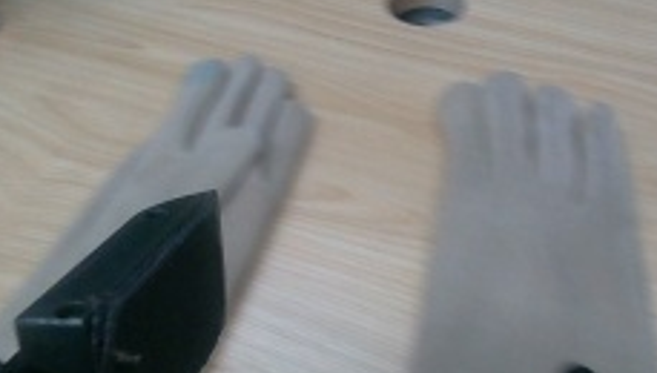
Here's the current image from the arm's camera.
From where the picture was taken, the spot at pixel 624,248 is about 24 cm away.
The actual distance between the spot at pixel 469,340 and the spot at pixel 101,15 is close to 32 cm.
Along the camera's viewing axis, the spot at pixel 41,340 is 6 cm out.
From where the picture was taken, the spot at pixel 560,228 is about 24 cm away.
